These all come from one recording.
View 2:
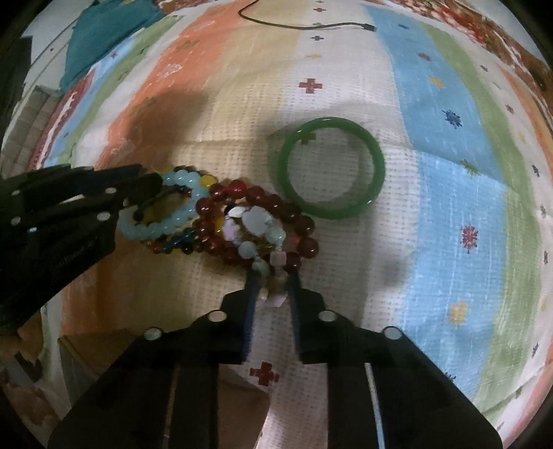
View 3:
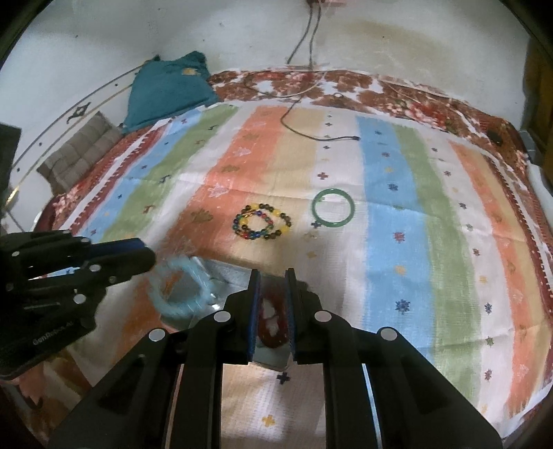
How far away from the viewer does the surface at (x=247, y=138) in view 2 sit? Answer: 154 millimetres
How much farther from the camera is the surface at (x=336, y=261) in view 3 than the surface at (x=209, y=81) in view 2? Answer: 109 millimetres
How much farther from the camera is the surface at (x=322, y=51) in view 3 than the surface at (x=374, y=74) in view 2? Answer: 543 millimetres
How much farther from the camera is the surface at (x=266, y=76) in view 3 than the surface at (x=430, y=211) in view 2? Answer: 662 millimetres
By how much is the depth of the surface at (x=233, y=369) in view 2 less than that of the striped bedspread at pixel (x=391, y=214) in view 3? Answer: 210 millimetres
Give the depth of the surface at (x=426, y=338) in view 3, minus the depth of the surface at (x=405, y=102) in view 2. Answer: 59 millimetres
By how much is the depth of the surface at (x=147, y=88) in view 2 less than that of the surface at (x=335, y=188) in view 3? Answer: 178 millimetres
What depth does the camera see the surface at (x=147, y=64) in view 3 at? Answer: 735 millimetres
